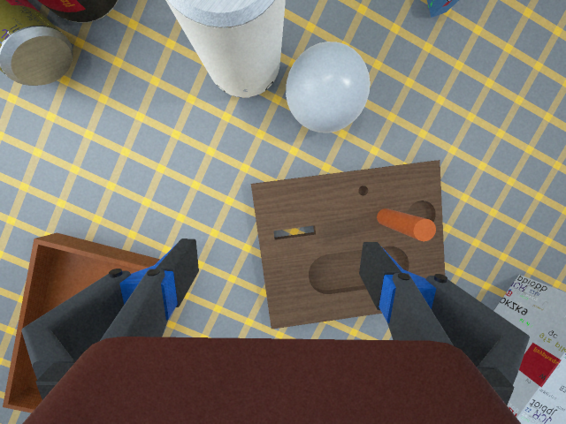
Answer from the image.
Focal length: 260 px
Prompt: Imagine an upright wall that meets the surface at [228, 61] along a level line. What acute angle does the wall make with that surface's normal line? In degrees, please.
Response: around 90 degrees

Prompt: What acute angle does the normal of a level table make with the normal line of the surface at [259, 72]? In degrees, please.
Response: around 90 degrees

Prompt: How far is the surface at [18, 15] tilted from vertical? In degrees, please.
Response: around 49 degrees

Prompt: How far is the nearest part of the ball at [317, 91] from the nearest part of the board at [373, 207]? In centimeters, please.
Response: around 3.8 cm

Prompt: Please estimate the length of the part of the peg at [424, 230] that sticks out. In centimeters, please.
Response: around 6.6 cm

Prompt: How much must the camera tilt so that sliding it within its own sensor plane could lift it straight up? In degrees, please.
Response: around 82 degrees

